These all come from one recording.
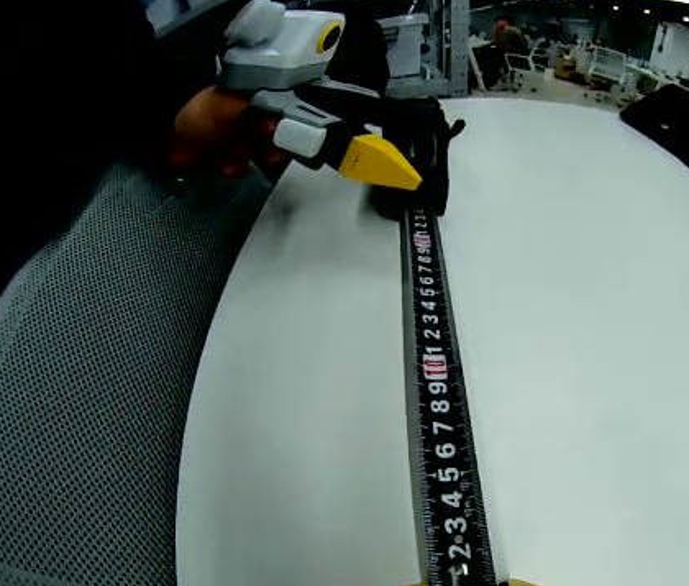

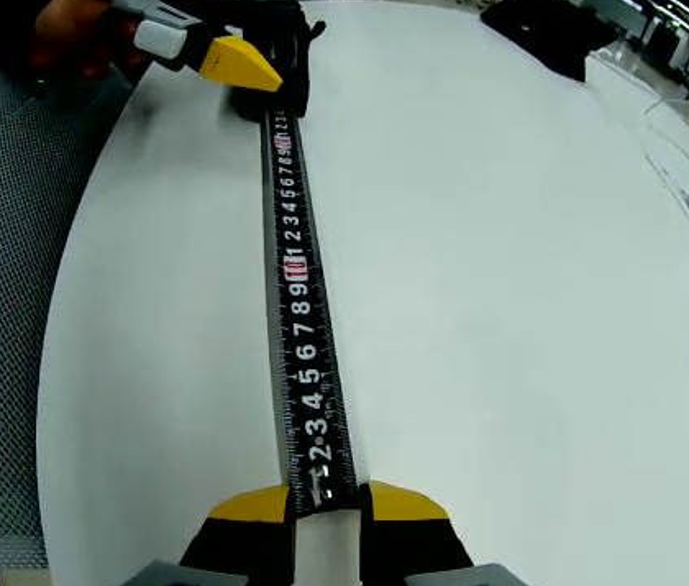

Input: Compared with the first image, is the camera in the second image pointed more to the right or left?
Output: right
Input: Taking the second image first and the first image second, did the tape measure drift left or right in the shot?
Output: right
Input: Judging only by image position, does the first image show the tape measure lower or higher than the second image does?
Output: lower
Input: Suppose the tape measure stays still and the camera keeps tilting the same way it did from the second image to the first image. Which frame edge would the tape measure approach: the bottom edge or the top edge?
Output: the bottom edge
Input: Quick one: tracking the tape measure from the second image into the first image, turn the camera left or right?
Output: right
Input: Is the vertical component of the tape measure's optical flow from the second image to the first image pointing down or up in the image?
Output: down
